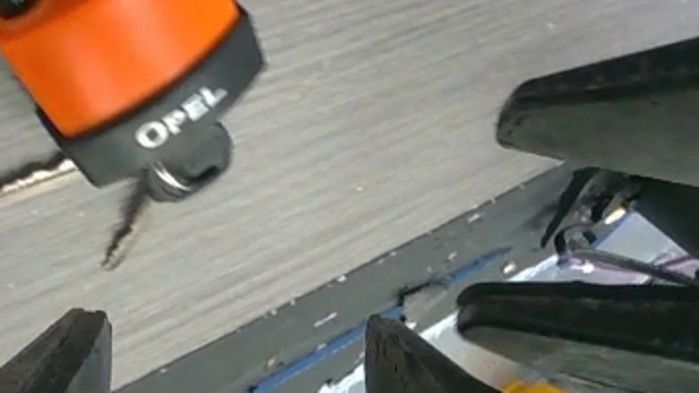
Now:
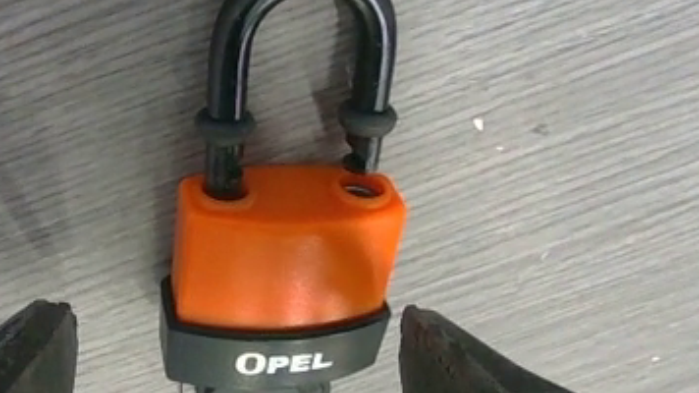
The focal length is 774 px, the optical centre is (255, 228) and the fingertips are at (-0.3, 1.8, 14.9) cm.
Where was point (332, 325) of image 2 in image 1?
[199, 57]
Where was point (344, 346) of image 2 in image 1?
[223, 69]
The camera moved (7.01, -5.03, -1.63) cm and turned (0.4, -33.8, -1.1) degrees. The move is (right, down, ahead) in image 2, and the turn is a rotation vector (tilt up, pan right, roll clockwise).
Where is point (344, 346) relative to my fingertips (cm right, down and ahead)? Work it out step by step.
Same point in image 1: (223, 69)
Lens distortion: small
Without the rotation = (223, 69) rotated by (-0.4, 33.8, 1.1) degrees = (732, 52)
Shift in x = 732 − 344 = 388 px
Pixels from centre = 732 − 255 = 477 px
Depth = (focal length × move right − pixels from centre × move ahead) ÷ shift = (774 × 7.01 − 477 × (-1.63)) ÷ 388 = (5425.74 − (-777.51)) ÷ 388 = 6203.25 ÷ 388 = 16.0 cm
Right of the camera = (x − centre x) × depth ÷ focal length = (344 − 255) × 16.0 ÷ 774 = 1.8 cm
Down from the camera = (y − centre y) × depth ÷ focal length = (346 − 228) × 16.0 ÷ 774 = 2.4 cm
From the fingertips = (right, down, depth) − fingertips = (1.8, 2.4, 16.0) − (-0.3, 1.8, 14.9) = (2.1, 0.6, 1.1) cm
Would closing now pinch that exact spot? maybe
